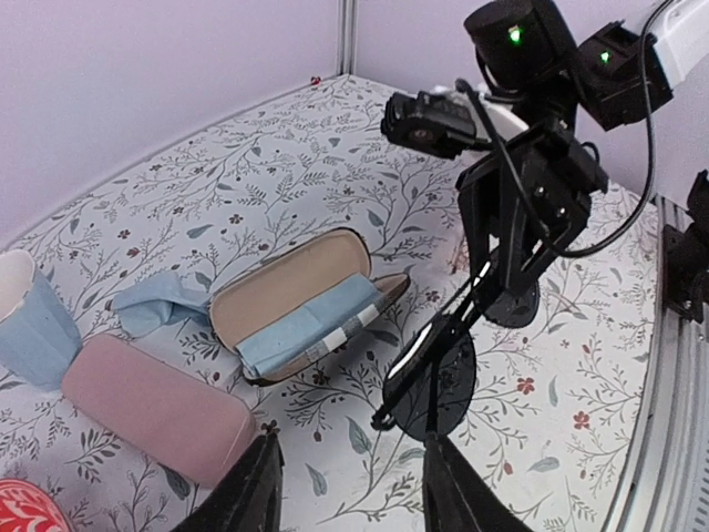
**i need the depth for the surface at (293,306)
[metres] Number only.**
0.322

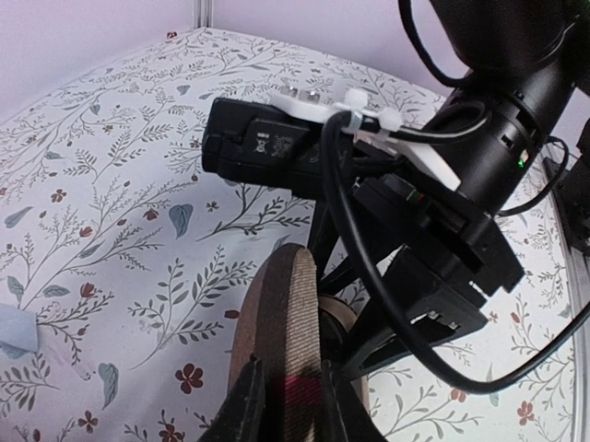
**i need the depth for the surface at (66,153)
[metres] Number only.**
0.266

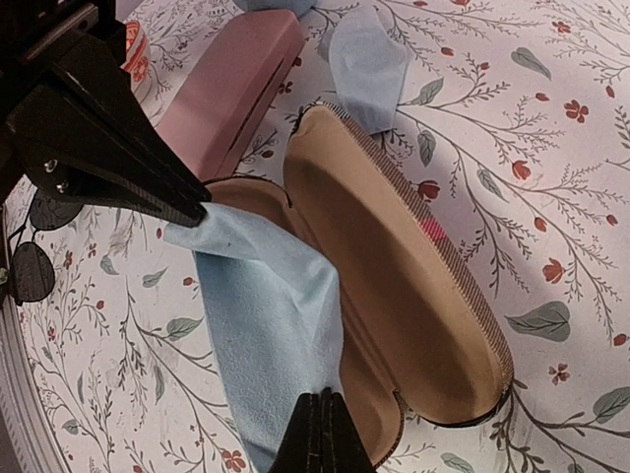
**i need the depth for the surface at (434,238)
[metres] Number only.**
0.113

